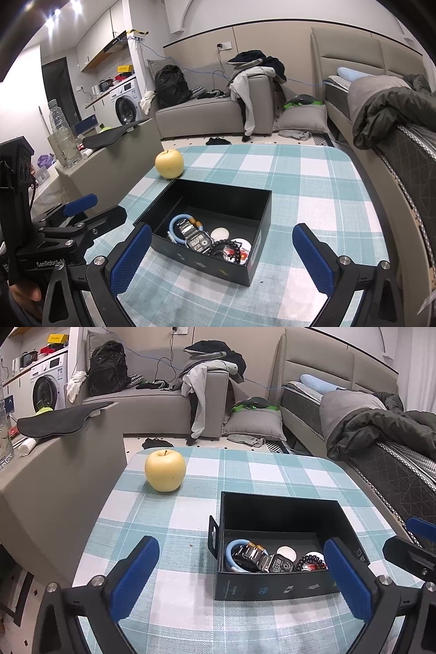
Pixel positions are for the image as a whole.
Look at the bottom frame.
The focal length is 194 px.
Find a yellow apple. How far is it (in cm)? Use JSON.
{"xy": [165, 471], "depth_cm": 29.7}
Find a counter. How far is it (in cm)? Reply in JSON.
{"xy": [272, 466], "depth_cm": 47.2}
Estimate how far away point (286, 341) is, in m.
1.439
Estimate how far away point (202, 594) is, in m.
0.198
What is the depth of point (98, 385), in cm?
102.1
